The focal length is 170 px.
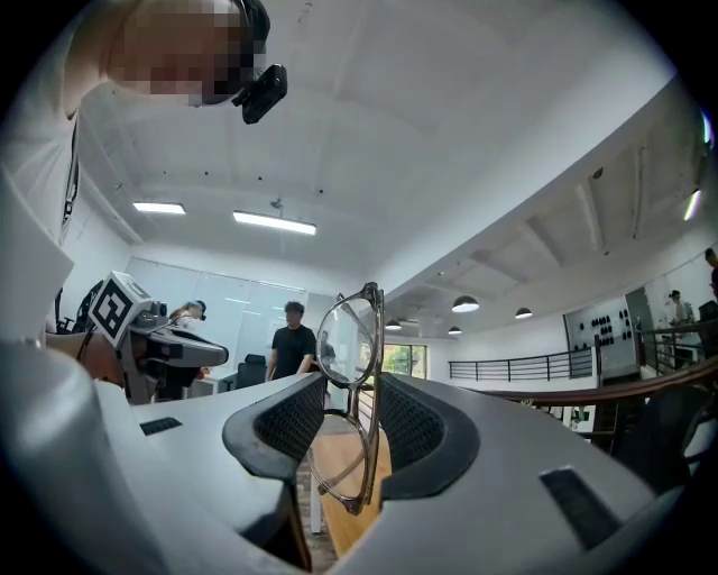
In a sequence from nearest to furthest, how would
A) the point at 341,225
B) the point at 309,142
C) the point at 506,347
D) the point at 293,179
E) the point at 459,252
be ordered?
the point at 459,252 < the point at 309,142 < the point at 293,179 < the point at 341,225 < the point at 506,347

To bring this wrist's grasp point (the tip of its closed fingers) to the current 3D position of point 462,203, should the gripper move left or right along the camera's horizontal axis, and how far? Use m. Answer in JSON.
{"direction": "right", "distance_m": 1.079}

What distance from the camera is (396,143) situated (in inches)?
76.82

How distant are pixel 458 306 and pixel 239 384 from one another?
4182 millimetres

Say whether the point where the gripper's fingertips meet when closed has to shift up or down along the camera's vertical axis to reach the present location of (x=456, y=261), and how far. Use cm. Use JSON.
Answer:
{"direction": "up", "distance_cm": 34.7}

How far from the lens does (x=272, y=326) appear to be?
2.991 m

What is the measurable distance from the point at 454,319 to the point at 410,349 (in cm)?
277.3

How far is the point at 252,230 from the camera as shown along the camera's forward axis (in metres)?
3.413

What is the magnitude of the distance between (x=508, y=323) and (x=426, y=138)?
7.499 meters

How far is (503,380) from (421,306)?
4.908m

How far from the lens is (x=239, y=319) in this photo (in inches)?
110.26

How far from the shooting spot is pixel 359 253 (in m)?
4.176

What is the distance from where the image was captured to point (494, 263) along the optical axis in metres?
4.317

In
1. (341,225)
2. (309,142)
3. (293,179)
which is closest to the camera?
(309,142)

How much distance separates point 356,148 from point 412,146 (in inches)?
32.21

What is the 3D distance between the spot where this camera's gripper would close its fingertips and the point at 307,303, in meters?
3.524

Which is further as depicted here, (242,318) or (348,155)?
(242,318)

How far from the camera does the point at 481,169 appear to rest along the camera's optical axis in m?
1.222

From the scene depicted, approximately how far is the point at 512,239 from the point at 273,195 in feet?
18.150

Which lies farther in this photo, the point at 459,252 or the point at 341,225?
the point at 341,225

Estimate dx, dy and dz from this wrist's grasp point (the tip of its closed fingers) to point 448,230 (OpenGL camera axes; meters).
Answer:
(0.977, 0.667, -1.533)

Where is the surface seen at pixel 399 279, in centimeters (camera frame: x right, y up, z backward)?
(62.4, 13.3, -244.8)

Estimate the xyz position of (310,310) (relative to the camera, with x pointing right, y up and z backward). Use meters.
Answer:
(-0.987, -0.468, -3.449)

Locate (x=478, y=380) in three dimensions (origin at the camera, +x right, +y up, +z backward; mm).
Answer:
(5717, -4352, -6441)

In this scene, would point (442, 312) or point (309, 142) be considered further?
point (442, 312)

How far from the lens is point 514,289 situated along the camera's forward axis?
5.430 meters

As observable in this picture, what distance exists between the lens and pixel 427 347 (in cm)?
844.4
